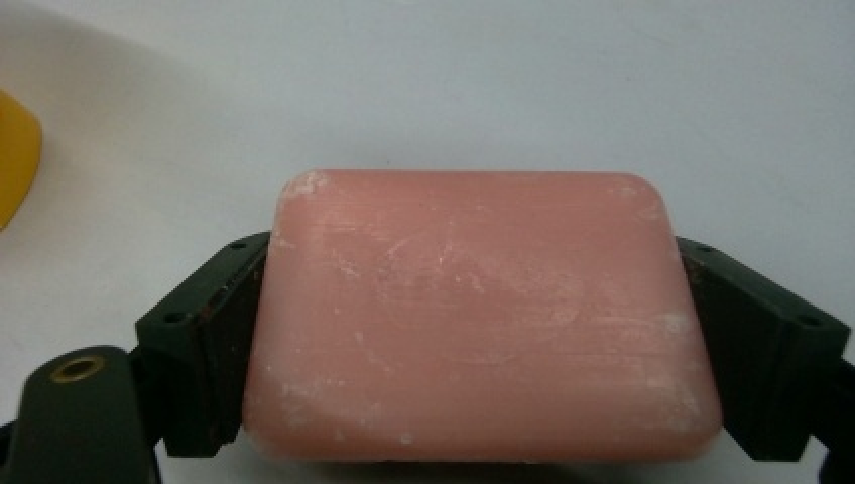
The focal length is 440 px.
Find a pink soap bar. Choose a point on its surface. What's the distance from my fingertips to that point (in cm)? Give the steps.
Where the fingertips would meet: at (461, 267), depth: about 11.2 cm
Pink soap bar: at (478, 329), depth: about 6.9 cm
Forward = object depth - fingertip depth = 6.9 - 11.2 = -4.3 cm
Right of the fingertips: about -0.1 cm
Down from the fingertips: about 0.7 cm
Total distance = sqrt(forward^2 + right^2 + down^2) = sqrt((-4.3)^2 + (-0.1)^2 + 0.7^2) = 4.4 cm
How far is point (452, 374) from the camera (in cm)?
6.6
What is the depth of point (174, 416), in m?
0.07
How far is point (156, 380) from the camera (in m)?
0.07
